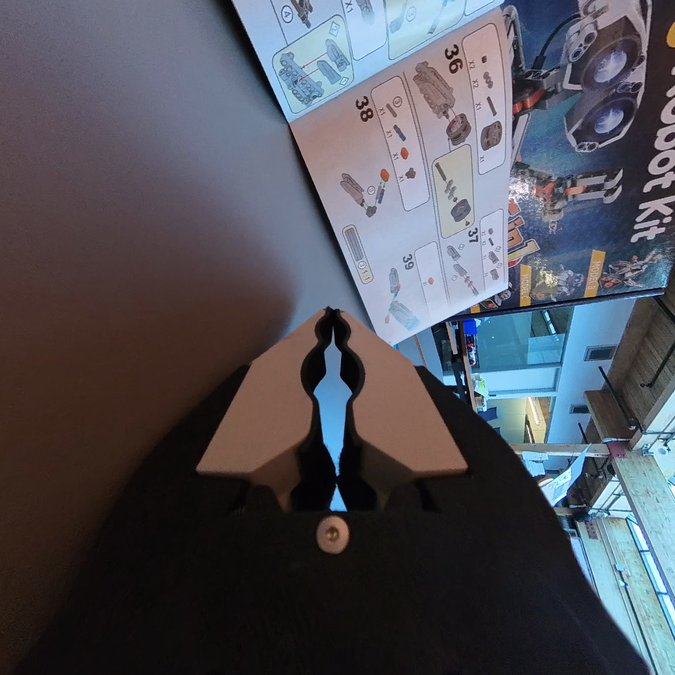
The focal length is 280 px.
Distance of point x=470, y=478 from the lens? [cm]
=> 6.3 cm
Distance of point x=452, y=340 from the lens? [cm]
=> 216.4 cm
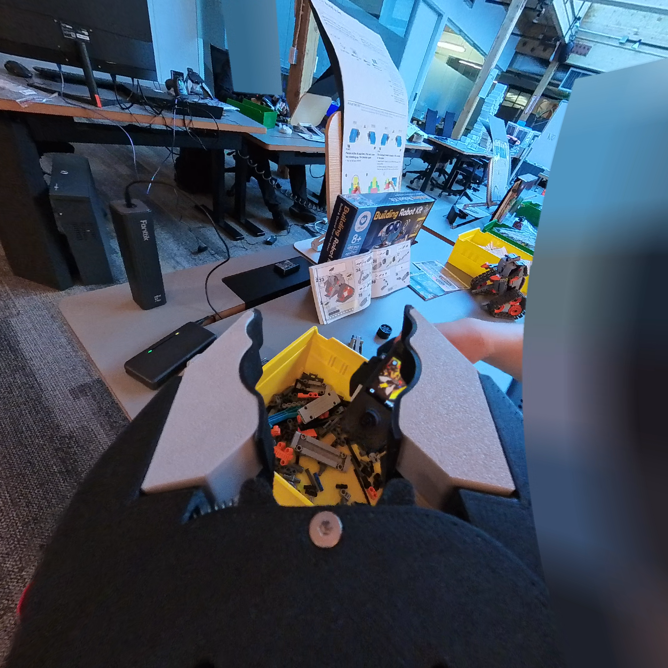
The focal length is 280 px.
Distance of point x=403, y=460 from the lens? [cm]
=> 7.2 cm
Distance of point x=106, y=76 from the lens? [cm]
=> 144.5 cm
